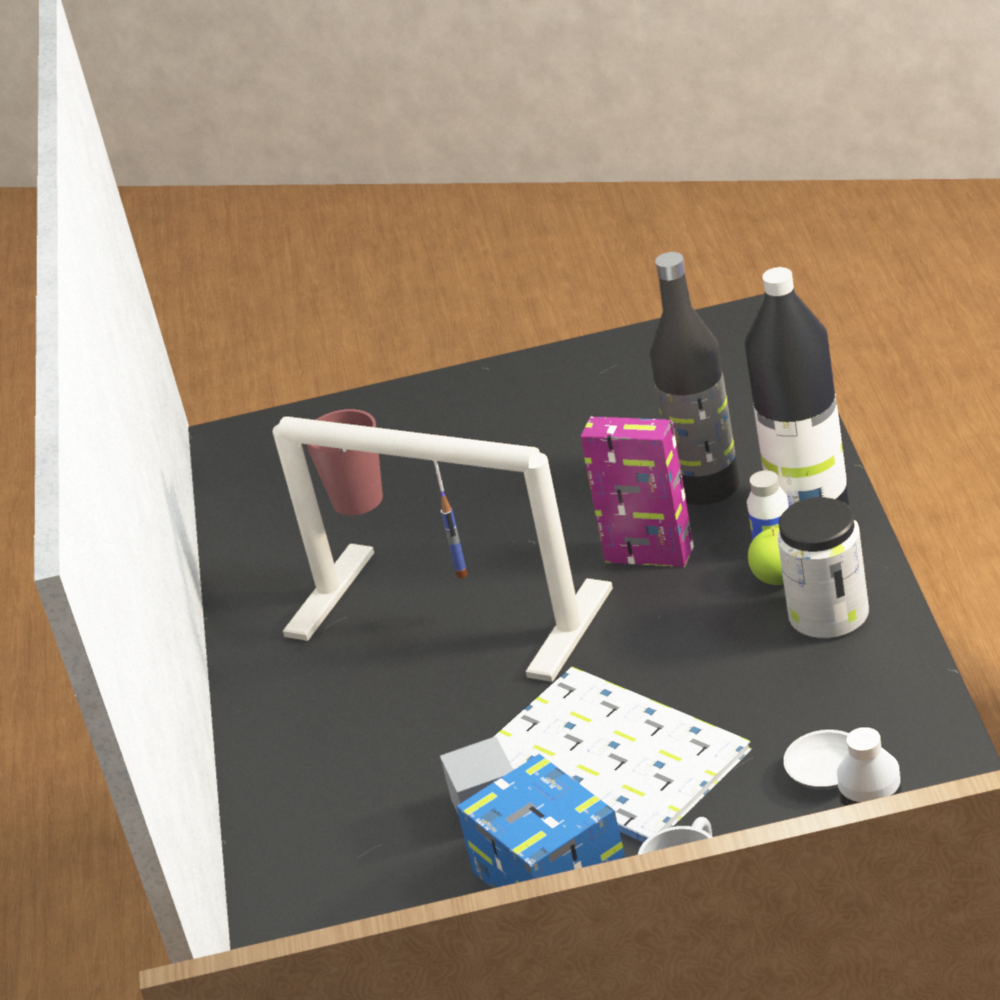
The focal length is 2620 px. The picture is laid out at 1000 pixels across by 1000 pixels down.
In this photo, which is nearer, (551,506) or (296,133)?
(551,506)

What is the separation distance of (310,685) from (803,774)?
56.6 cm

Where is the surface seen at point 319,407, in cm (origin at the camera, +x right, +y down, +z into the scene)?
(-22.4, -11.5, 326.1)

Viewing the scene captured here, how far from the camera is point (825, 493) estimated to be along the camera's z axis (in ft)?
9.317

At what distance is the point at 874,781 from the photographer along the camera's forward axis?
7.866 feet

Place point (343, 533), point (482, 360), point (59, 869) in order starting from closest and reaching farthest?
point (343, 533)
point (482, 360)
point (59, 869)

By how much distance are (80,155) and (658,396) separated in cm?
67.9

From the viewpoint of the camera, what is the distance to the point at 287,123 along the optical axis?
5533 millimetres

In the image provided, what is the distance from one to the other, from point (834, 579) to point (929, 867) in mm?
603

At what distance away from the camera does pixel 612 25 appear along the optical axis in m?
5.163

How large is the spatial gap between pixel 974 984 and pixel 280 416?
1358 millimetres

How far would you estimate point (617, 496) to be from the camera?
2.835 metres

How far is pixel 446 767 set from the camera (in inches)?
101.49

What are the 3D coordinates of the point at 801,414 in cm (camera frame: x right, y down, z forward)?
(31.9, -9.0, 277.5)

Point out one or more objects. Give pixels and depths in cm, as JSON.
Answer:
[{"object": "jar", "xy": [822, 567], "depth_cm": 266.4}, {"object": "marker", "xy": [453, 538], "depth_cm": 279.1}]

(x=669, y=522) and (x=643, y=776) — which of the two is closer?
(x=643, y=776)

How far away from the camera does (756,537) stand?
9.193ft

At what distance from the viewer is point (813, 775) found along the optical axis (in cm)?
255.6
